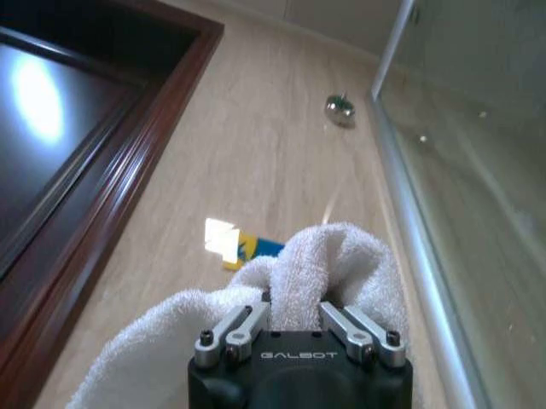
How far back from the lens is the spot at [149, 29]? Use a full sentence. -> Measured from the camera, the spot at [149, 29] is 89.3 cm away.
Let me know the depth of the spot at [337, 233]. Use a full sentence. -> Measured from the camera, the spot at [337, 233] is 20.8 cm away.
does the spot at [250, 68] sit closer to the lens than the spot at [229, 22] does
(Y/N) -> Y.
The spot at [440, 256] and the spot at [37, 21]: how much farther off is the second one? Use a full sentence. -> Depth-wise, the spot at [37, 21] exceeds the spot at [440, 256] by 31.9 cm.
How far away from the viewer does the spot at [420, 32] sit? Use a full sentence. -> In this image, the depth of the spot at [420, 32] is roughly 82.2 cm.
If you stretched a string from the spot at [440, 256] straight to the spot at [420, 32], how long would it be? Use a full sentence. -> A straight line from the spot at [440, 256] to the spot at [420, 32] would be 54.0 cm long.
